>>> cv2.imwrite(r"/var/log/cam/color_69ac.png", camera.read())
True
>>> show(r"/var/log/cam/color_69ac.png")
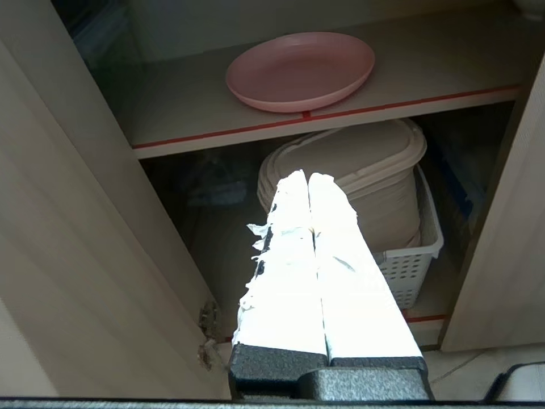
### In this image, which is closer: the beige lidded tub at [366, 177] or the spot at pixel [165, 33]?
The beige lidded tub at [366, 177].

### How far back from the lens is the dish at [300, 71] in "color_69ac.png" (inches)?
Roughly 20.8 inches.

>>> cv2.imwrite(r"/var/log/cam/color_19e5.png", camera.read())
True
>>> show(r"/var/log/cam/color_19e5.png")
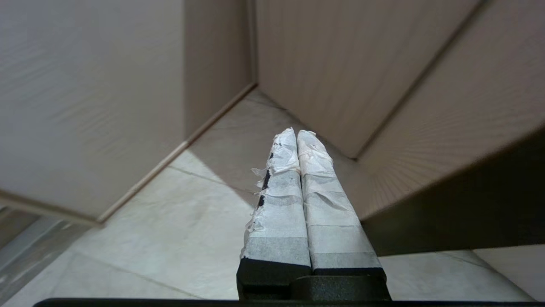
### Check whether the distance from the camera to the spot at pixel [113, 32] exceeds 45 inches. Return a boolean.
False

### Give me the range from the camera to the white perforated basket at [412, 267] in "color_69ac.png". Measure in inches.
Roughly 23.1 inches.

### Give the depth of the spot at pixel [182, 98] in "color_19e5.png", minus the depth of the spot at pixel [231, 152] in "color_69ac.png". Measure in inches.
-10.8 inches.

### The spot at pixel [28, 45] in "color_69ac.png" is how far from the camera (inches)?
Roughly 12.0 inches.

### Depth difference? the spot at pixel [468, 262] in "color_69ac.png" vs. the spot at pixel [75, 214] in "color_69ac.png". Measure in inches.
Roughly 5.3 inches.

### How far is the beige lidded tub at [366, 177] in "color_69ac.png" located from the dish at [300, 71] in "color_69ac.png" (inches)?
Roughly 7.1 inches.

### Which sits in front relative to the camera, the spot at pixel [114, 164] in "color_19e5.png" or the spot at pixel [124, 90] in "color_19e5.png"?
The spot at pixel [124, 90] in "color_19e5.png".

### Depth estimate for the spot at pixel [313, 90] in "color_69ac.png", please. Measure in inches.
Roughly 18.9 inches.

